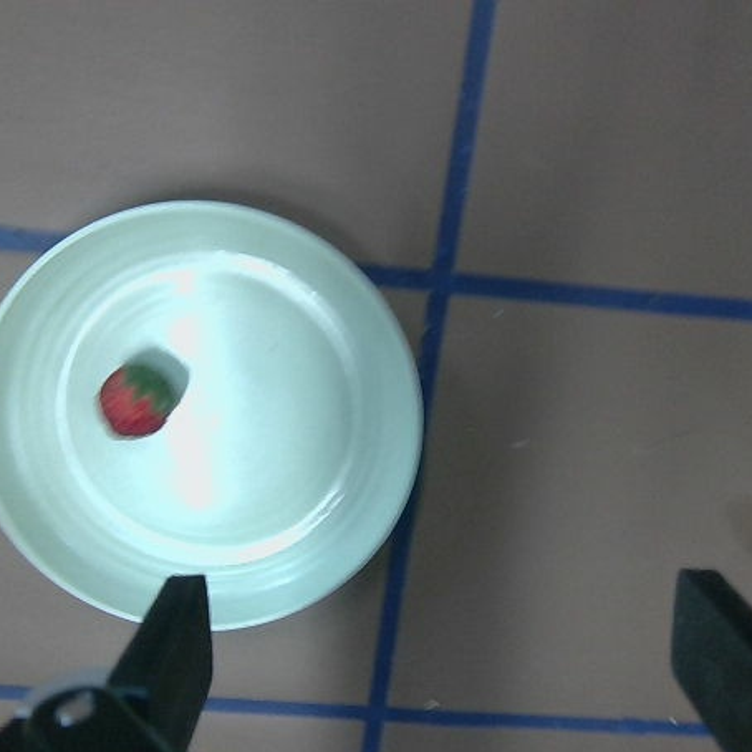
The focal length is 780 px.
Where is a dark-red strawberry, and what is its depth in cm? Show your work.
Position in the image: (136, 398)
Opposite edges: (110, 376), (161, 426)
Span in the image = √((161 − 110)² + (426 − 376)²) = 71 px
Actual span ≈ 3.0 cm
Distance = focal length × actual span ÷ span in the image = 780 × 3.0 ÷ 71 = 33.0 cm
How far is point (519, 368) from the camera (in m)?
0.364
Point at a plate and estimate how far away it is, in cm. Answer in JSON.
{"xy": [269, 487], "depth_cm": 37.2}
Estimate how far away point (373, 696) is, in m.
0.421
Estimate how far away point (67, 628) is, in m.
0.403
